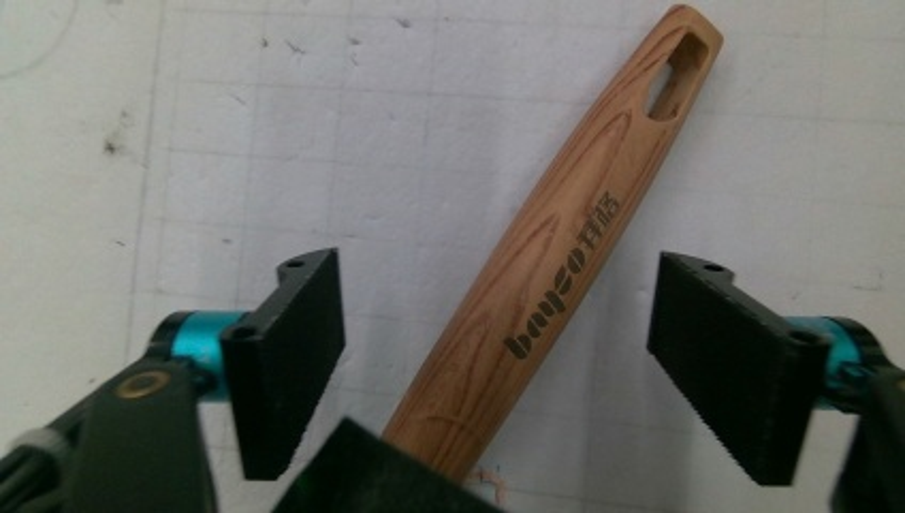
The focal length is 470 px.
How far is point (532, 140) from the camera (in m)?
0.117
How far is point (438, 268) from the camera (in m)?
0.118
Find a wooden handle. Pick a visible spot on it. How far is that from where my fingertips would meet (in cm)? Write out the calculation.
Where the fingertips would meet: pixel (492, 287), depth ≈ 11.4 cm
Wooden handle: pixel (547, 257), depth ≈ 9.6 cm
Ahead = object depth - fingertip depth = 9.6 - 11.4 = -1.8 cm
Right of the fingertips ≈ 1.0 cm
Down from the fingertips ≈ -0.7 cm
Straight-line distance = √(ahead² + right² + down²) = √((-1.8)² + 1.0² + (-0.7)²) = 2.2 cm
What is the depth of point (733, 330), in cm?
6.9
